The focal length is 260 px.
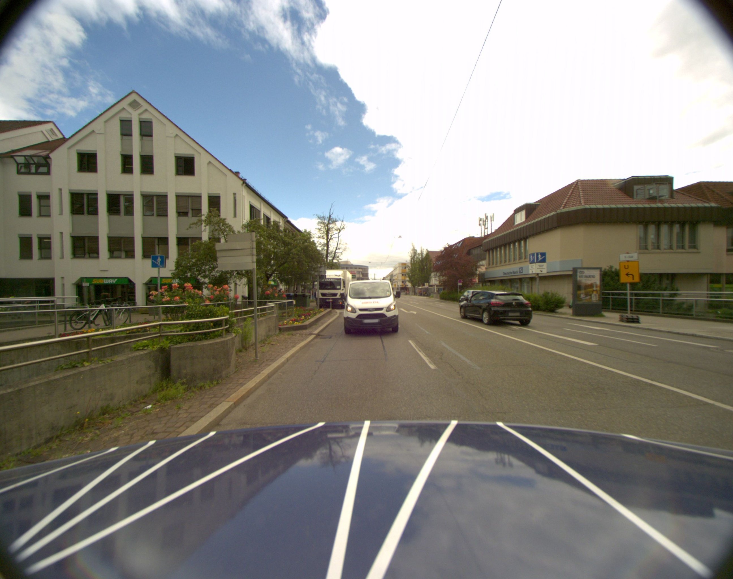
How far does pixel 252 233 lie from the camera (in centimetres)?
1371

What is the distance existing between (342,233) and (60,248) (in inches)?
1128

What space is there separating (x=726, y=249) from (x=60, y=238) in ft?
179

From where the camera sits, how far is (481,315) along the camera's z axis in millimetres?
10746

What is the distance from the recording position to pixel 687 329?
9.77 m

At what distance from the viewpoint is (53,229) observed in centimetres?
2025

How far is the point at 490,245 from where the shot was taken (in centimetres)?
3391

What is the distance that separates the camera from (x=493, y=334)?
9.06 meters

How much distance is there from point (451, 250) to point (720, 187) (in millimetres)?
25298

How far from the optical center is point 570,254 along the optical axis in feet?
70.9

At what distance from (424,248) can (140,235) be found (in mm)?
57887

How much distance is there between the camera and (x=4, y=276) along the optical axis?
19.9 m

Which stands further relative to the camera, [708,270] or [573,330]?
[708,270]

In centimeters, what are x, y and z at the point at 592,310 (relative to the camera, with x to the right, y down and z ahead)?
(1167, 93, 1337)

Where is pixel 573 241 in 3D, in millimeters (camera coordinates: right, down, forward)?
(17137, -4209, 21480)

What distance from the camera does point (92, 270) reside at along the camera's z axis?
19889 millimetres

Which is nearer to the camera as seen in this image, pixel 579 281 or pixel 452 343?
pixel 452 343

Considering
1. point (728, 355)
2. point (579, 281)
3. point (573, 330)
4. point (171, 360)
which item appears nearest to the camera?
point (171, 360)

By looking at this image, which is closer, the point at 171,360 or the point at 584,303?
the point at 171,360

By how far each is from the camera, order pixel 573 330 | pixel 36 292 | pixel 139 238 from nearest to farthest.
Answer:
1. pixel 573 330
2. pixel 139 238
3. pixel 36 292

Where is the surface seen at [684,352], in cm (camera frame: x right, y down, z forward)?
(795, 152, 647)

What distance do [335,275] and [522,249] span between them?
21.0 metres

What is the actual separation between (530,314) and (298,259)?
439 inches
